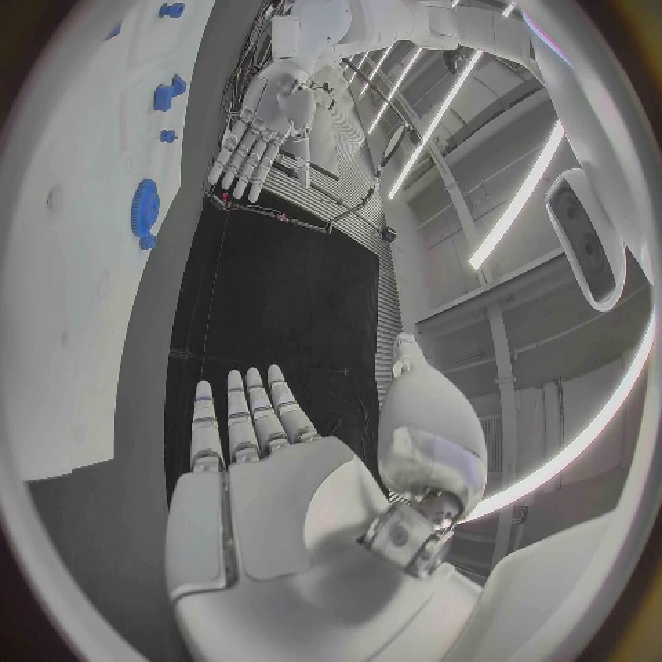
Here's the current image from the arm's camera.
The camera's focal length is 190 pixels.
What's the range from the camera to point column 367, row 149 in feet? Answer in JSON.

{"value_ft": 8.1}

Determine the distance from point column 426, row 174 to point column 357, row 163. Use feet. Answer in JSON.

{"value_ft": 4.4}

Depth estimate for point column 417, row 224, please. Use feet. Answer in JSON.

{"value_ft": 9.2}

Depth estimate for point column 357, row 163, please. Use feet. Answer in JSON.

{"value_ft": 7.2}

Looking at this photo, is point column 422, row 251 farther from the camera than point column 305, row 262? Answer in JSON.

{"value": true}

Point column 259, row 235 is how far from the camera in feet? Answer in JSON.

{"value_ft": 3.6}

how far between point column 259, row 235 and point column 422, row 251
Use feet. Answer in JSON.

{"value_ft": 8.9}

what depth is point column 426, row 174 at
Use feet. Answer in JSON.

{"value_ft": 8.1}

